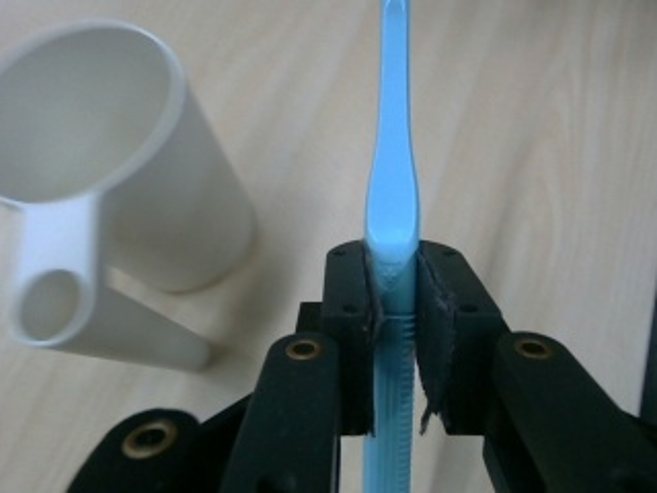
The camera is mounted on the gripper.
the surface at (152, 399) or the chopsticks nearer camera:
not in frame
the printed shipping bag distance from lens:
not visible
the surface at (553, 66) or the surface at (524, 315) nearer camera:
the surface at (524, 315)
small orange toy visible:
no
